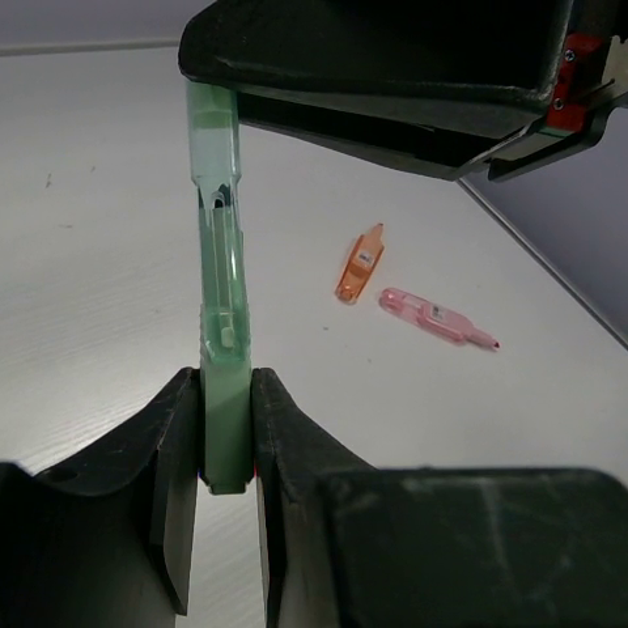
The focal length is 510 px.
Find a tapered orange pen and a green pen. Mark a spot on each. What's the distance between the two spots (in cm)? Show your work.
Tapered orange pen: at (359, 266), depth ~ 46.4 cm
Green pen: at (223, 262), depth ~ 12.5 cm
Gap in the image plane ~ 11.3 cm
Depth gap = 46.4 - 12.5 = 33.9 cm
Distance = sqrt(gap in the image plane**2 + depth gap**2) = sqrt(11.3**2 + 33.9**2) = 35.7 cm
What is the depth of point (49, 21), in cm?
56.0
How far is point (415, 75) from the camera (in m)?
0.11
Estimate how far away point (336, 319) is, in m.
0.44
